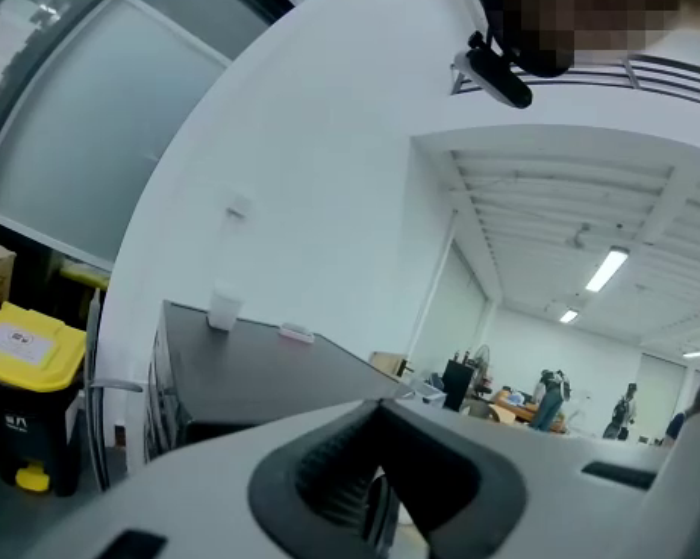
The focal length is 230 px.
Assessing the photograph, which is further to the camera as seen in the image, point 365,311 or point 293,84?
point 365,311

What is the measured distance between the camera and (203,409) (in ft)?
0.720

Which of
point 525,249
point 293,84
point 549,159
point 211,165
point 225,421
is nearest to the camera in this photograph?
point 225,421

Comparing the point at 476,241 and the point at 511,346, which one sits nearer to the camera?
the point at 476,241

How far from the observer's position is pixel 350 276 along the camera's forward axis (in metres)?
1.469

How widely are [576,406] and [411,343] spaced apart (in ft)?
17.100

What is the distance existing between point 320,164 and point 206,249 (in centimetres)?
68.8

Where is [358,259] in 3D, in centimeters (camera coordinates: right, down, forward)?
(5.3, -12.9, 148.4)

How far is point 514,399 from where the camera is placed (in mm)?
4077

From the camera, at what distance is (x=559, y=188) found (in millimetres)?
1452

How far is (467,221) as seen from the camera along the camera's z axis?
100.21 inches

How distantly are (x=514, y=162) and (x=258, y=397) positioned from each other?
2244 mm

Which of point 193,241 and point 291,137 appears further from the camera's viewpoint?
point 291,137

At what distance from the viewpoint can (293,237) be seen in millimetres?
1134

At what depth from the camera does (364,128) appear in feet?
4.134

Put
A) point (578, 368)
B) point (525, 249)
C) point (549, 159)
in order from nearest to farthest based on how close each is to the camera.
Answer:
1. point (549, 159)
2. point (525, 249)
3. point (578, 368)

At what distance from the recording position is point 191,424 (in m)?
0.193

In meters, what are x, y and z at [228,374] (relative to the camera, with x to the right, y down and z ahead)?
(-0.195, 0.148, 0.328)

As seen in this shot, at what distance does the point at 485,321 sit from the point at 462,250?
2.936 m

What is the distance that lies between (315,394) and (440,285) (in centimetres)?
269.4

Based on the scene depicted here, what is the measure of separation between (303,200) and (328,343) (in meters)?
0.711

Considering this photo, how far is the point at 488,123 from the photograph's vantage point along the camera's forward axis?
112.9cm

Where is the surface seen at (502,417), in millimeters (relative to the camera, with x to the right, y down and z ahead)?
(2138, 1976, 2524)
